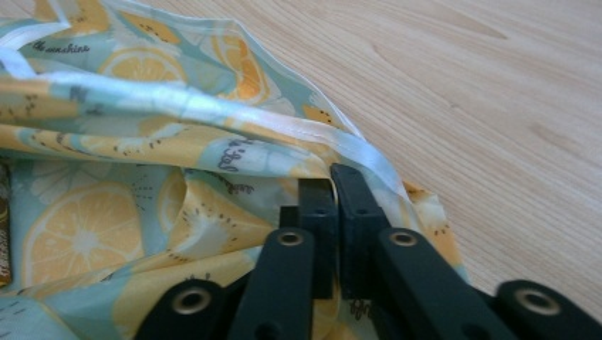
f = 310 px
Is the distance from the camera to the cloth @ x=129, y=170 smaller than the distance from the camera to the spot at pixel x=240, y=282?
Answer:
No.
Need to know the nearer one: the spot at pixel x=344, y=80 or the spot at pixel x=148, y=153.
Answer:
spot at pixel x=148, y=153
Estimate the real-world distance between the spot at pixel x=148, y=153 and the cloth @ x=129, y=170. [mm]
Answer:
25
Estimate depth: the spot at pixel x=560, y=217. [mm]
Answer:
122
